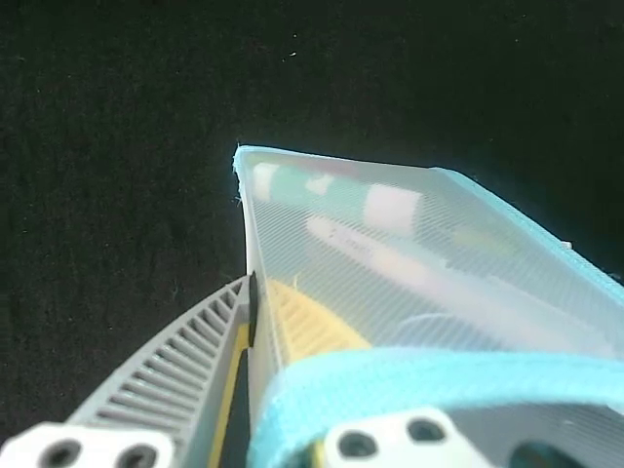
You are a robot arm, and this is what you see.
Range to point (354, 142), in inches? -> 9.1 inches
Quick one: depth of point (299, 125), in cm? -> 22.9 centimetres
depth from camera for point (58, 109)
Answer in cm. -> 22.4 centimetres
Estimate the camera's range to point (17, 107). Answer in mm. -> 223 millimetres
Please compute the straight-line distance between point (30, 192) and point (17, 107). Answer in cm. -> 4.3 centimetres
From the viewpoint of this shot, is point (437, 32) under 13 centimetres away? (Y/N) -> N
